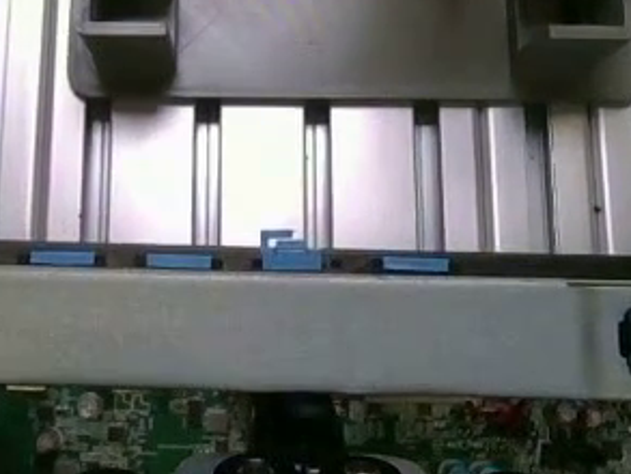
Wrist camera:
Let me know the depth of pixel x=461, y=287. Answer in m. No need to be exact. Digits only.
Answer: 0.13
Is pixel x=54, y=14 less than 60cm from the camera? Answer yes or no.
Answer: Yes.
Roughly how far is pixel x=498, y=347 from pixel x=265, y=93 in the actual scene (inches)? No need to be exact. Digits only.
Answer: 7
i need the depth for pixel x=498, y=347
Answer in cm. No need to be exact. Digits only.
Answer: 13
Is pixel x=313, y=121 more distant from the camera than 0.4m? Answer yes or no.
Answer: No.
